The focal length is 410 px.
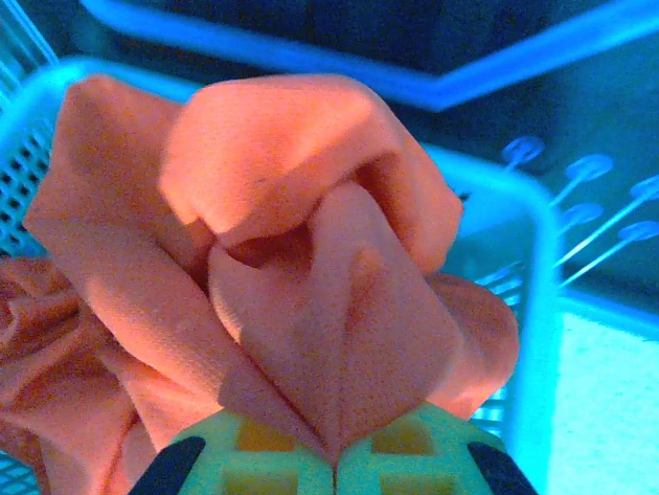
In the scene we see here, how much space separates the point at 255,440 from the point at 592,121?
213 millimetres

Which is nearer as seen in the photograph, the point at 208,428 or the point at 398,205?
the point at 208,428

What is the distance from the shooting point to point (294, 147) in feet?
0.329

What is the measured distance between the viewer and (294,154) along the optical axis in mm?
101

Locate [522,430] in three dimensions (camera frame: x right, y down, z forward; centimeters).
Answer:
(8.9, 8.5, 18.7)

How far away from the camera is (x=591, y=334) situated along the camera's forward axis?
0.310 meters

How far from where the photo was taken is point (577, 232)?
0.894 ft

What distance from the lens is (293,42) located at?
0.704 ft

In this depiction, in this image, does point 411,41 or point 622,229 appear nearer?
point 411,41

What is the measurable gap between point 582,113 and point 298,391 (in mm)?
197

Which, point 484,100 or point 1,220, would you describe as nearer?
point 484,100

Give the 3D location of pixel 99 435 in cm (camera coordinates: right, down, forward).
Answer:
(-9.3, 7.6, 16.3)

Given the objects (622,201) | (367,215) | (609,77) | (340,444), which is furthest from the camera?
(622,201)

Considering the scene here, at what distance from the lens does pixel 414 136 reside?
24.5cm

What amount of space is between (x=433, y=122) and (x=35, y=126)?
26.3 cm

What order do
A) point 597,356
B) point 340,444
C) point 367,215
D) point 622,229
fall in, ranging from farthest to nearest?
point 597,356 → point 622,229 → point 367,215 → point 340,444

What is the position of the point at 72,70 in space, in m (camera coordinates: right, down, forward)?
(-0.174, -0.120, 0.272)

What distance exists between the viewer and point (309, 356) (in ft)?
0.256

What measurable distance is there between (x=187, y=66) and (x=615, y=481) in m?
0.392

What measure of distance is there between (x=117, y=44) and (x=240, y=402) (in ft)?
0.889

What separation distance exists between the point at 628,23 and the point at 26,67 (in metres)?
0.345

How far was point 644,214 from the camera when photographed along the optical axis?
9.36 inches

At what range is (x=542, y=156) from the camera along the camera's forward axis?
226mm
